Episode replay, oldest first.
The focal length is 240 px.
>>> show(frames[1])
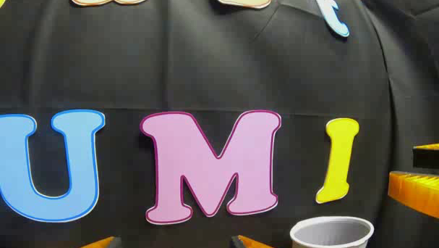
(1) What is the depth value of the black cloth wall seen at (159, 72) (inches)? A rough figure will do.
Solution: 18
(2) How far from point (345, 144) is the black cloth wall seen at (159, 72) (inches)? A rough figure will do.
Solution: 22
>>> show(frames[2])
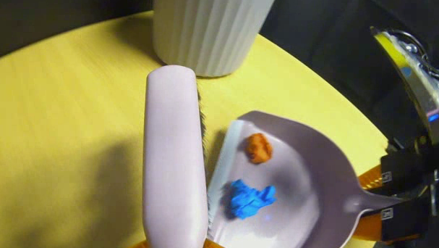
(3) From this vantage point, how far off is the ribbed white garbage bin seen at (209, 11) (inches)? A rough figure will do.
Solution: 10
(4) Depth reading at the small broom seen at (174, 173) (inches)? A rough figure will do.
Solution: 5
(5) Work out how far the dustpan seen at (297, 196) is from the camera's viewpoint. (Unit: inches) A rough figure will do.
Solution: 11
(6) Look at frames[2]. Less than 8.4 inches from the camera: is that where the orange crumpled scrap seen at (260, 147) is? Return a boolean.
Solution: False
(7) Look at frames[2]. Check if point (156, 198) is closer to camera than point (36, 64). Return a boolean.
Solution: True
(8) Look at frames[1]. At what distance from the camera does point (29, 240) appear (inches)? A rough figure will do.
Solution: 14
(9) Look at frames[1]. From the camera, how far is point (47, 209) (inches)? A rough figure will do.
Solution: 15
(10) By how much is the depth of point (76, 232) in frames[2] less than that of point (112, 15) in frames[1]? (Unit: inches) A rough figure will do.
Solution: 10
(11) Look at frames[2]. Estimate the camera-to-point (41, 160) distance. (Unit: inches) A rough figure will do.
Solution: 8
